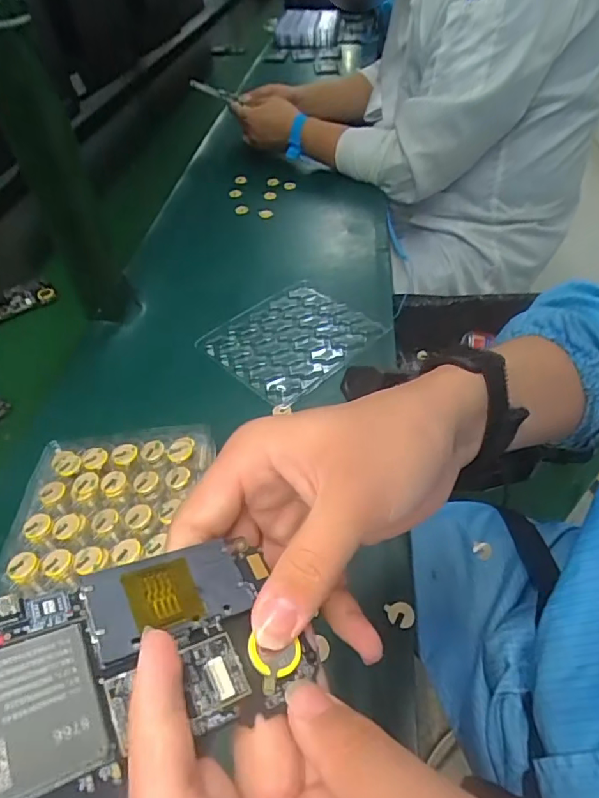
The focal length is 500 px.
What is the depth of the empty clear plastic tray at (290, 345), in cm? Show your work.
Endpoints: (197, 347), (385, 328)
Actual size ≈ 21.0 cm
Apparent size = sqrt((385 - 197)^2 + (347 - 328)^2) = 189 px
Depth = focal length * actual size / apparent size = 500 * 21.0 / 189 = 55.6 cm
